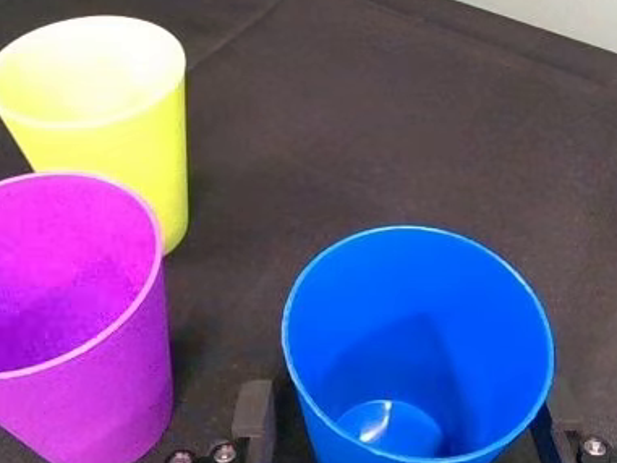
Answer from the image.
Given the spot at pixel column 451, row 361 and the spot at pixel column 449, row 128, return the one farther from the camera. I'd go with the spot at pixel column 449, row 128.
Could you estimate how far the spot at pixel column 7, row 4 is from the camera? About 39.8 centimetres.
Would you say the spot at pixel column 562, row 352 sits under 50 centimetres away from the camera? True or false? True.
How far is the spot at pixel column 144, row 114 from where the picture was taken? Approximately 20.5 centimetres.
How far back from the lens is the spot at pixel column 25, row 216? It's roughly 18.7 centimetres from the lens.
